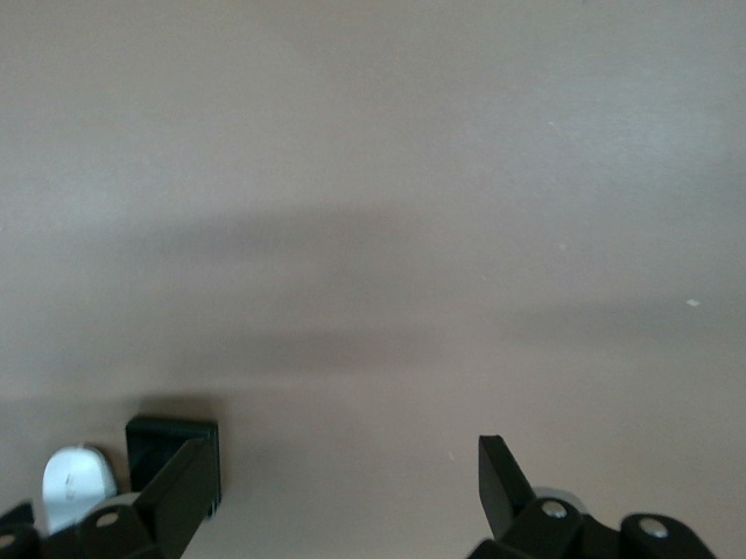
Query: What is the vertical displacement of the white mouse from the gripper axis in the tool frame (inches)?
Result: 4.8 inches down.
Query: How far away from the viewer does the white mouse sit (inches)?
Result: 14.3 inches.
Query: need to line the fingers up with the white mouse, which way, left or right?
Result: Left.
